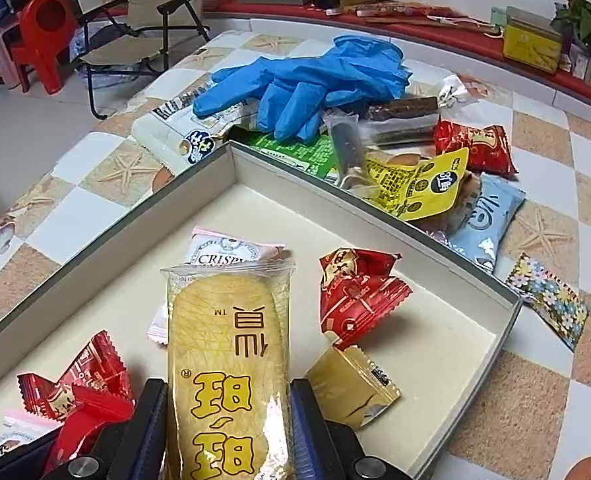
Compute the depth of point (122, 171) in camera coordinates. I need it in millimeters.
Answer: 308 mm
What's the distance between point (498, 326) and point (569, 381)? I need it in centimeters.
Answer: 5.6 cm
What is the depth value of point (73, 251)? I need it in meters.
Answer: 0.258 m
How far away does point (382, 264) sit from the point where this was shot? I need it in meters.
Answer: 0.194 m
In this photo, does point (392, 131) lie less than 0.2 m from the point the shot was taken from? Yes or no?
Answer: No
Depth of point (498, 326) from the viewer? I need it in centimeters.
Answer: 19.3 cm
